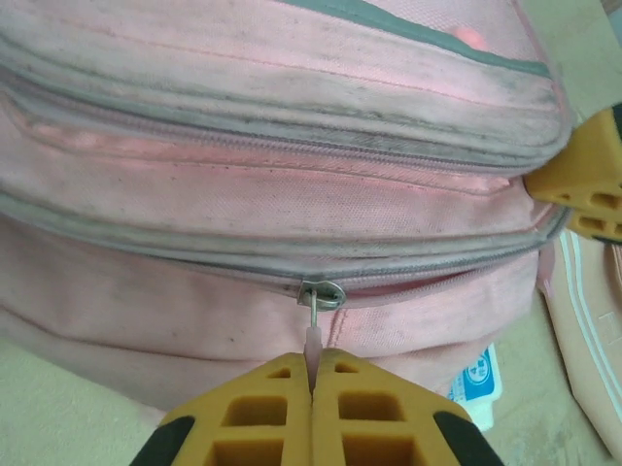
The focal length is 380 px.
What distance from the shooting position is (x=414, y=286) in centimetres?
13.1

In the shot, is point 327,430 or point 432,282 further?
point 432,282

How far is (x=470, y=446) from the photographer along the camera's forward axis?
55mm

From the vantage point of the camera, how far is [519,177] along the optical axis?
15.0 centimetres

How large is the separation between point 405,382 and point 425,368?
0.077m

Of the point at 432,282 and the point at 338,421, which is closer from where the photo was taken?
the point at 338,421

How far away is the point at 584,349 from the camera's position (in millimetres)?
295

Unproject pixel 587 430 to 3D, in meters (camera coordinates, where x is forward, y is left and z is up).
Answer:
(0.296, -0.220, -0.155)

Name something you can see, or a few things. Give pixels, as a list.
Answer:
- zip slider [322,292]

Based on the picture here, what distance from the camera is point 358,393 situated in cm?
7.2

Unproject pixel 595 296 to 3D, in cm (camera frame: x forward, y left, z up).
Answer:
(31.6, -24.1, -5.3)

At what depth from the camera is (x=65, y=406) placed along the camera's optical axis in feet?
0.526

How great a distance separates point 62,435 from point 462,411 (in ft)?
0.552

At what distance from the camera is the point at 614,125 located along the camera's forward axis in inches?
5.12

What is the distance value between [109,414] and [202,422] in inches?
5.30

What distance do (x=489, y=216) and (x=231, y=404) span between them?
11.2cm

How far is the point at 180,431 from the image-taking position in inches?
2.37

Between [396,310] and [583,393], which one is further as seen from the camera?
[583,393]
